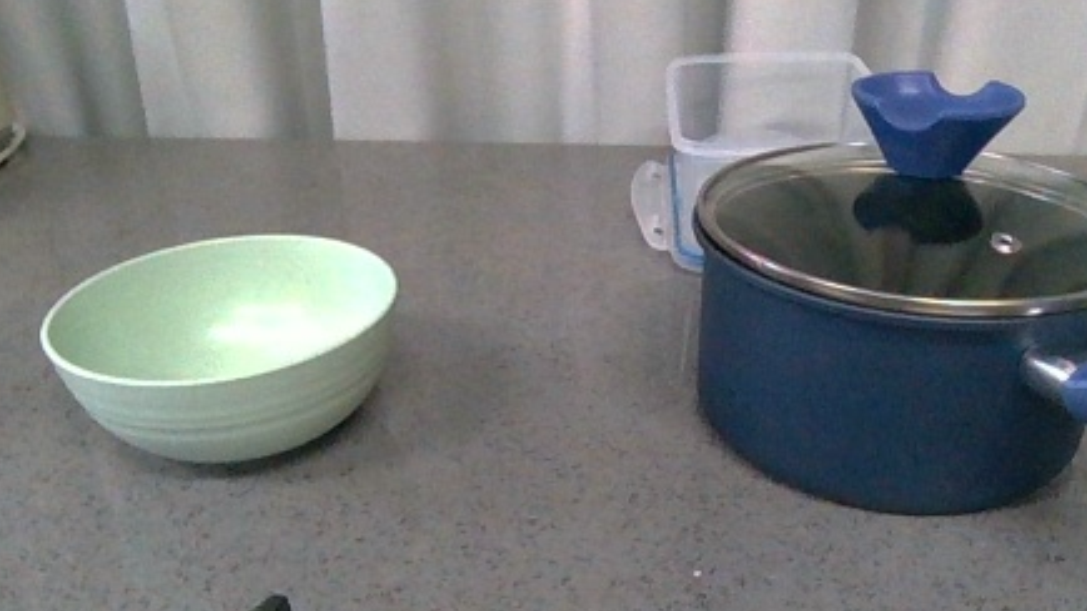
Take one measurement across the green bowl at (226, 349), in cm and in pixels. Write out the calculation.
True size ≈ 12.4 cm
Edge pixels: (43, 349), (386, 349)
Size in pixels = 386 - 43 = 343 px
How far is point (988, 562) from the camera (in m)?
0.35
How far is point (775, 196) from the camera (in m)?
0.40
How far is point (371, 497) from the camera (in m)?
0.38
